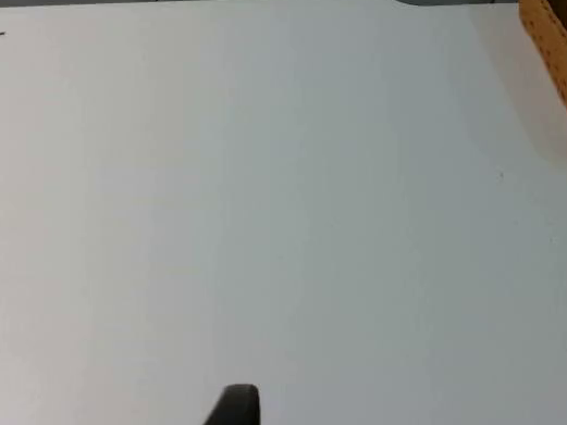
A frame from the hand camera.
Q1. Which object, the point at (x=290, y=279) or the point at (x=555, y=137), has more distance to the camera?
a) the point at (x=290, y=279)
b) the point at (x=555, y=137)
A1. b) the point at (x=555, y=137)

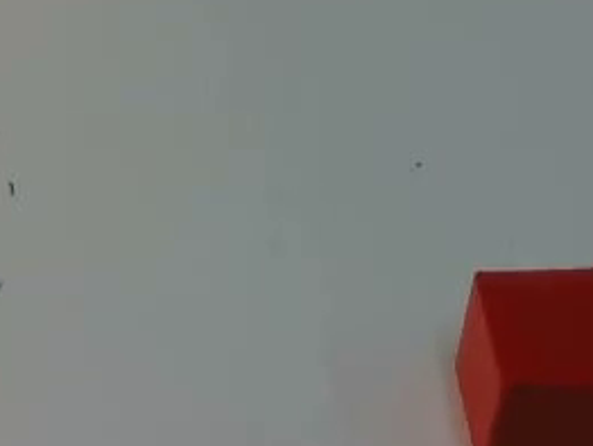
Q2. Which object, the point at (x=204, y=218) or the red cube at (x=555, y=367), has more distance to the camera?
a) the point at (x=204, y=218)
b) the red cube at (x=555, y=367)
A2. a) the point at (x=204, y=218)

